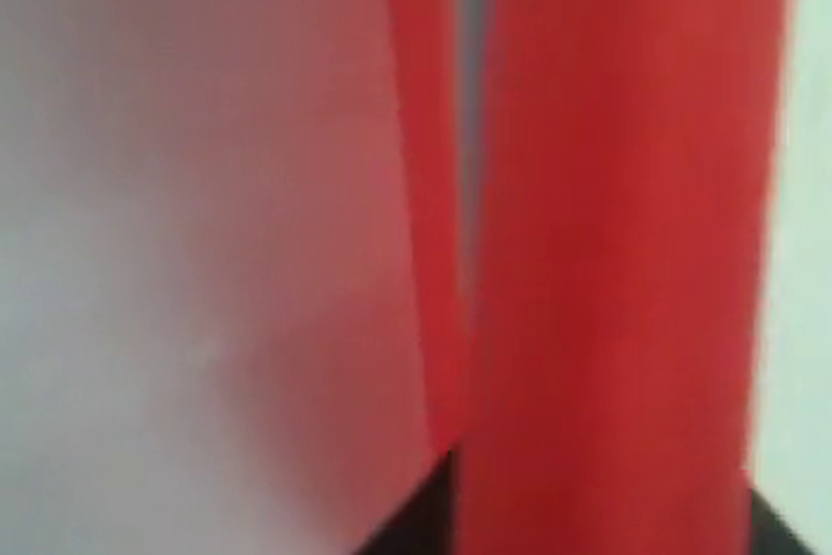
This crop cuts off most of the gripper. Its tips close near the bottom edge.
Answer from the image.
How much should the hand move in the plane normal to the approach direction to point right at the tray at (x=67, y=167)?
0.055 m to the left; 0.033 m up.
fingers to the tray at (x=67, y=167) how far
0.068 m.
